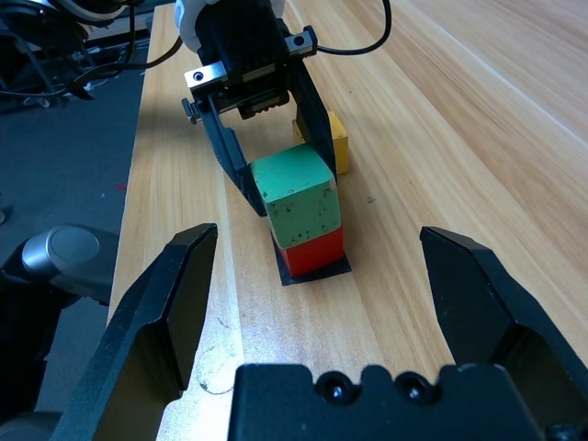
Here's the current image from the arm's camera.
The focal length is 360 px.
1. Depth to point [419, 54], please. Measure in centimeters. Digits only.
43.9
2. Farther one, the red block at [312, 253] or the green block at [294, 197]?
red block
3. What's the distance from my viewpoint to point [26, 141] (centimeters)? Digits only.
193.8
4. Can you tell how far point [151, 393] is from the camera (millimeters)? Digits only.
80
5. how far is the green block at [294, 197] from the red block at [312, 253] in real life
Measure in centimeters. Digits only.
5.5
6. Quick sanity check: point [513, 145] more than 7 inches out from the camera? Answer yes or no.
Yes
